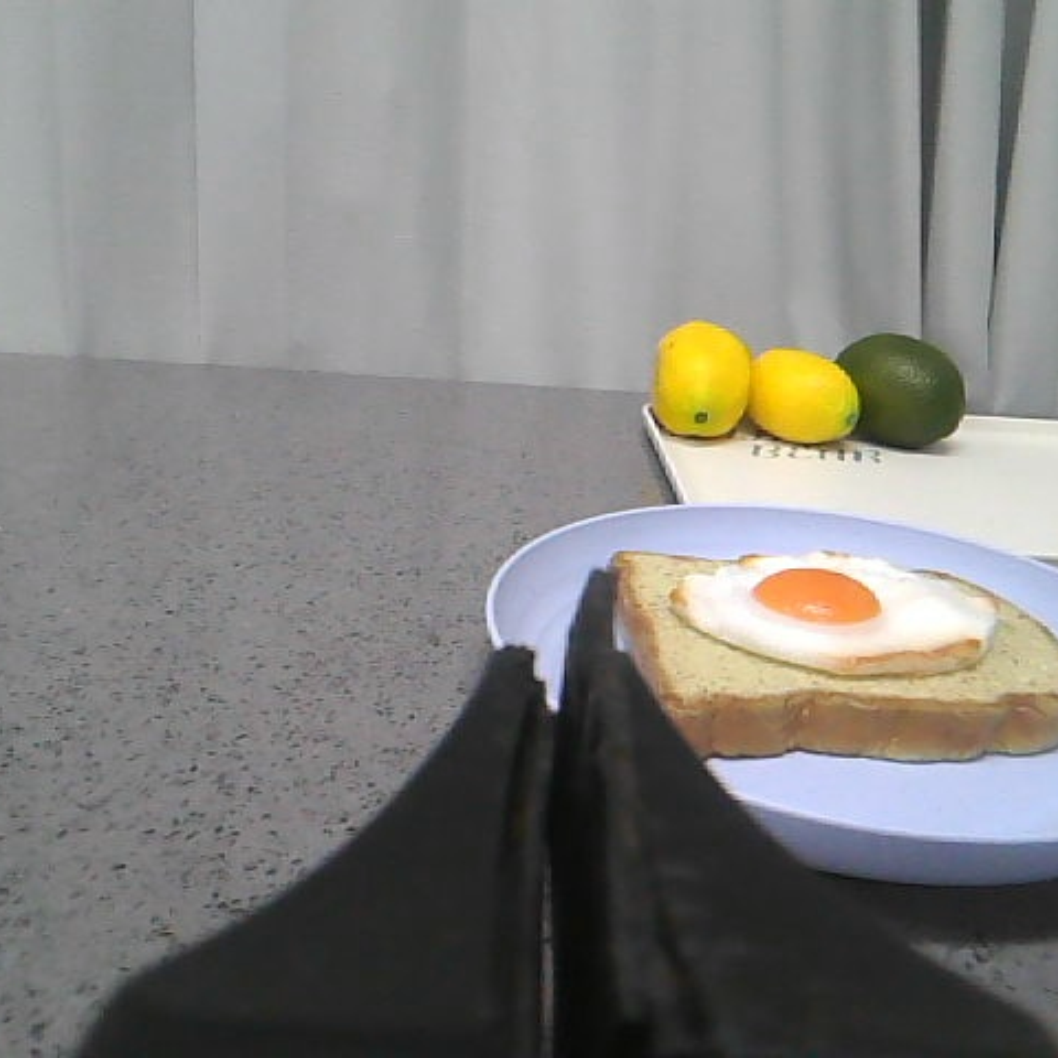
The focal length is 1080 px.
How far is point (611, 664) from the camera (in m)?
0.115
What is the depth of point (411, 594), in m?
0.419
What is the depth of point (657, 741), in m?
0.098
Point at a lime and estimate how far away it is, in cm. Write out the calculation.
Location: (907, 380)
Opposite edges: (888, 334), (923, 446)
Apparent size = sqrt((923 - 888)^2 + (446 - 334)^2) = 117 px
Actual size: about 7.3 cm
Depth = focal length * actual size / apparent size = 1080 * 7.3 / 117 = 67.4 cm
